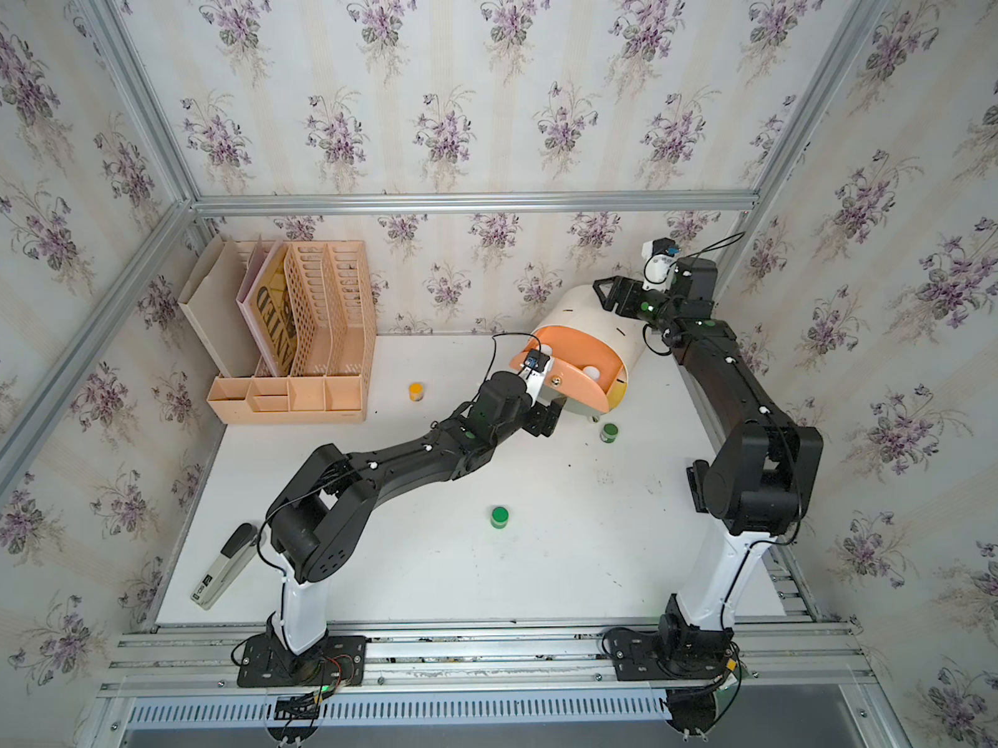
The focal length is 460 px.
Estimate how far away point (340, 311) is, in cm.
117.7
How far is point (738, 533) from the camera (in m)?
0.550
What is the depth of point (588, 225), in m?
1.049
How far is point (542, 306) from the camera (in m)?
1.209
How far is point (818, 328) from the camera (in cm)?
85.4
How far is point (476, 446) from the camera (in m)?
0.669
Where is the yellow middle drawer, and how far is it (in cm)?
(619, 390), 91.3 cm
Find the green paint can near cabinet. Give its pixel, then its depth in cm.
(607, 435), 100.2 cm
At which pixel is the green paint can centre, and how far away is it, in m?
(500, 514), 0.880 m
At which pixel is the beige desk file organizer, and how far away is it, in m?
(327, 381), 1.018 m
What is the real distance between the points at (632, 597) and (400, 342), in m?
0.791
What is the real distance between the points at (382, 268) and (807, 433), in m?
0.903
